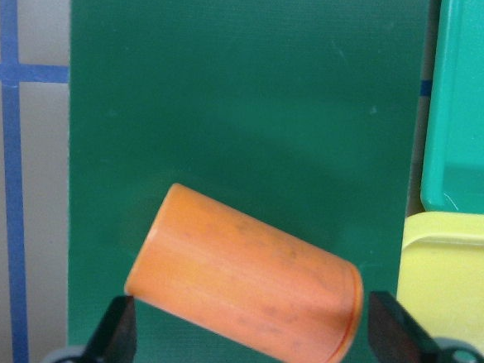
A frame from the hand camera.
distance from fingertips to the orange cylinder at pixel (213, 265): 1.4 inches
